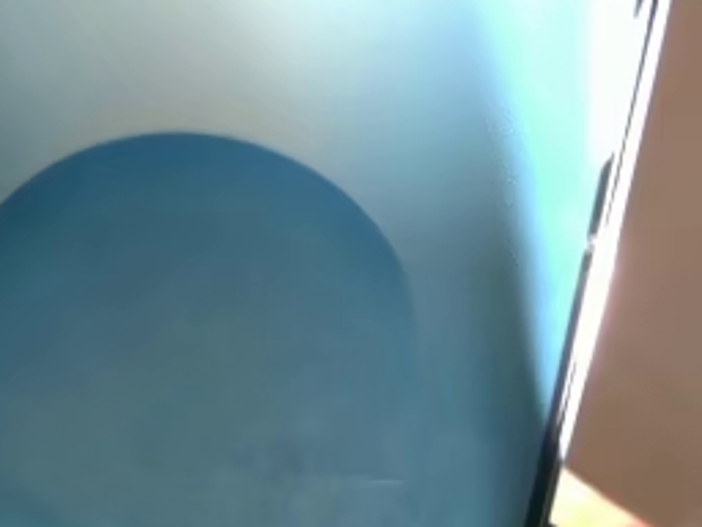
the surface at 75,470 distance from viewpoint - 3.1 inches
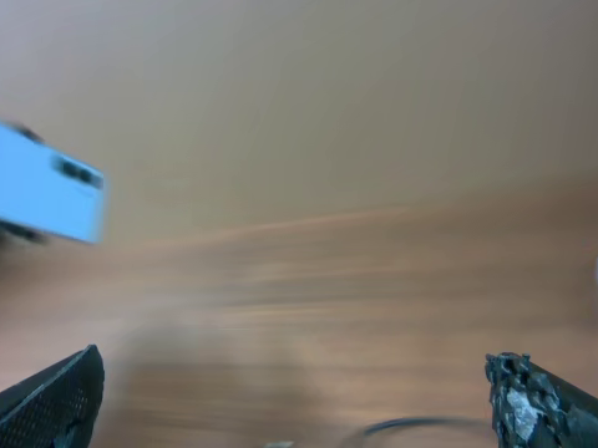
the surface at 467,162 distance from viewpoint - 22.9 inches
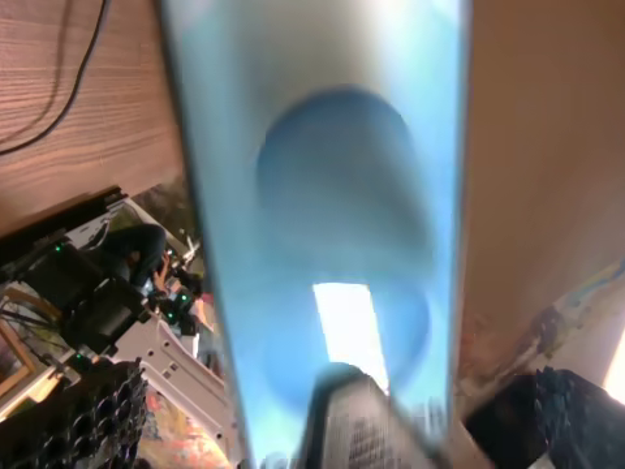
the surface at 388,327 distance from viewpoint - 5.1 inches
